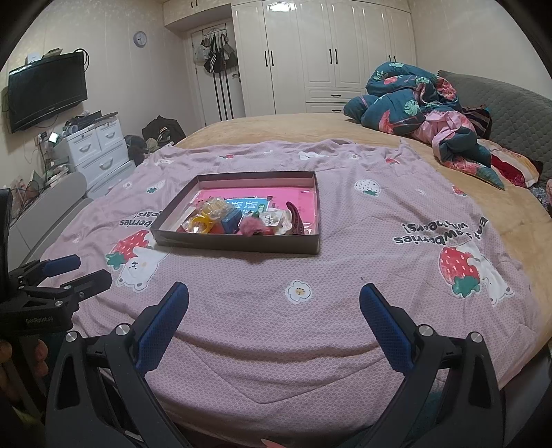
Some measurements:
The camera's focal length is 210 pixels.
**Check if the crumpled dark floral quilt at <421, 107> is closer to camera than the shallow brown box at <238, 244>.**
no

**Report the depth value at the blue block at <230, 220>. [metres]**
~0.363 m

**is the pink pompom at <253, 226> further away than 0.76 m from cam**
no

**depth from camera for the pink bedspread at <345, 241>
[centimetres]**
~32.7 cm

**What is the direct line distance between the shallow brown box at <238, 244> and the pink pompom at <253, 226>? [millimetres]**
~44 mm

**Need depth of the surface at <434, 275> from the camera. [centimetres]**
~23.5 cm

